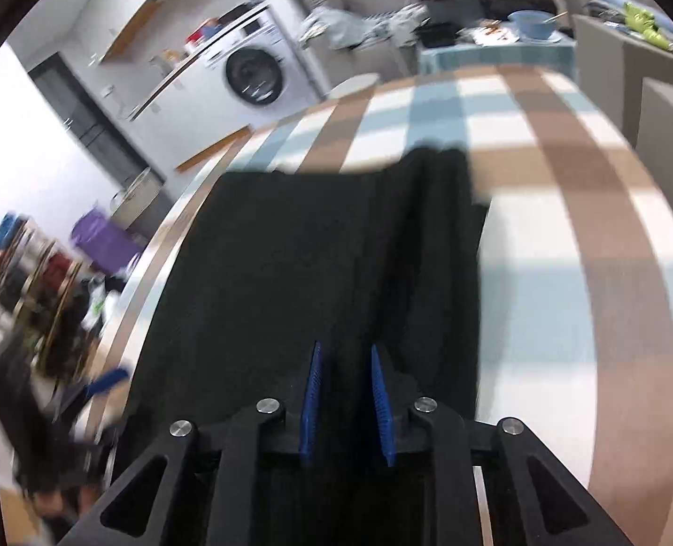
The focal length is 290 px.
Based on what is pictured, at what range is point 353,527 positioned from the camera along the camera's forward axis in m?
0.095

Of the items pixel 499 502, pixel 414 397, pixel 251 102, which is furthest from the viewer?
pixel 251 102

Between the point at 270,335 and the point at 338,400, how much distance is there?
0.241ft

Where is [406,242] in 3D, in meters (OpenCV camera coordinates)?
(0.043, -0.019, 0.173)

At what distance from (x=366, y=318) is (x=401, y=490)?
0.089m

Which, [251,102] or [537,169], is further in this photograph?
[251,102]

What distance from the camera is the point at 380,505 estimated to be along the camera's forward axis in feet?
0.322

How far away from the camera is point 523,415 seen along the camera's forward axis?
0.106 metres

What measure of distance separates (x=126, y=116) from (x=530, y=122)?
3.713 m

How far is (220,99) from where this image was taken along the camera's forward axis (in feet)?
6.650

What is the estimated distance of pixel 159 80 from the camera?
2368mm

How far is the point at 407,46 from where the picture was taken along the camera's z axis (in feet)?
3.951

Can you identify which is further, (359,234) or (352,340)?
(359,234)

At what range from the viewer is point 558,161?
0.178 metres

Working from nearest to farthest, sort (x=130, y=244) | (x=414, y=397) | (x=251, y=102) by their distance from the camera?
(x=414, y=397), (x=130, y=244), (x=251, y=102)

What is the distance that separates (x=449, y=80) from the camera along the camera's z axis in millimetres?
338

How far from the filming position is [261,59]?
5.244ft

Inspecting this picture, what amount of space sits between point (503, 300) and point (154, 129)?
3542mm

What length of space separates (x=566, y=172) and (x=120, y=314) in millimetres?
579

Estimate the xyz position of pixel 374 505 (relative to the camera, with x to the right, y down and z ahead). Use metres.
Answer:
(0.017, 0.106, 0.099)

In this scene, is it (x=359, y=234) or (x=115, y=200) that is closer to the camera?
(x=359, y=234)

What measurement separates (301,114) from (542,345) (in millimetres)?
517

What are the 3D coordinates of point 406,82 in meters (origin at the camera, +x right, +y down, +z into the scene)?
(0.113, -0.313, 0.388)
